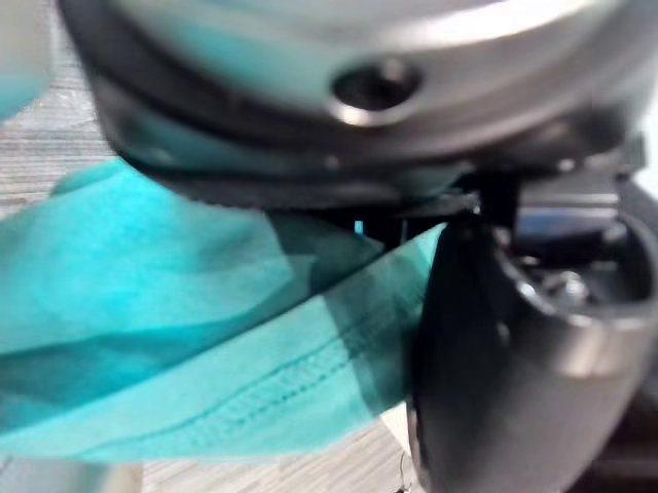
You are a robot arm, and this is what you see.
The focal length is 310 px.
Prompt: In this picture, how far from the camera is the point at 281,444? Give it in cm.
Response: 7.9 cm

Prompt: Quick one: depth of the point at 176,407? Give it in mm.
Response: 75 mm

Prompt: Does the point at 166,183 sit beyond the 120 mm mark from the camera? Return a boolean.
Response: false

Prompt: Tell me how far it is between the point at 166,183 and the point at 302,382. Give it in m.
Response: 0.055 m

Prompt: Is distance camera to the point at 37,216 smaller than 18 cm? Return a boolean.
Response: true

